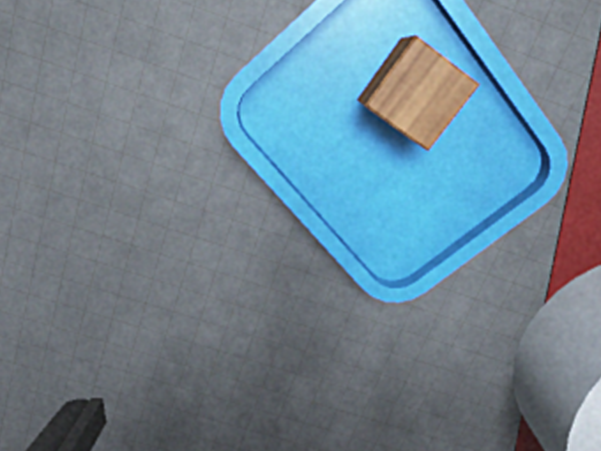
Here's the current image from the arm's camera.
Give the depth of the cube near x=418, y=91 relative to the camera. Measure in mm. Number only. Answer: 162
The cube near x=418, y=91 and the tray near x=363, y=161: distance in mm? Number only. Answer: 42
If I drew a straight line from the spot at x=437, y=374 to the spot at x=524, y=278, how long would it be in mm? Number only. Answer: 60
The tray near x=363, y=161 and the spot at x=437, y=374: which is further from the camera? Answer: spot at x=437, y=374
